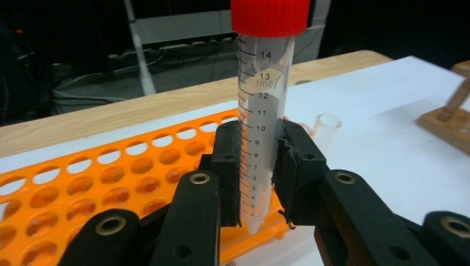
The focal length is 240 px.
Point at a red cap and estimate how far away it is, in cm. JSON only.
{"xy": [263, 18], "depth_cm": 5.7}
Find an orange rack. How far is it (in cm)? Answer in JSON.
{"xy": [123, 174], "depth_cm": 18.7}
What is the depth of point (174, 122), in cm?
30.5
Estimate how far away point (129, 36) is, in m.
1.85
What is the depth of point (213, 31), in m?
1.68
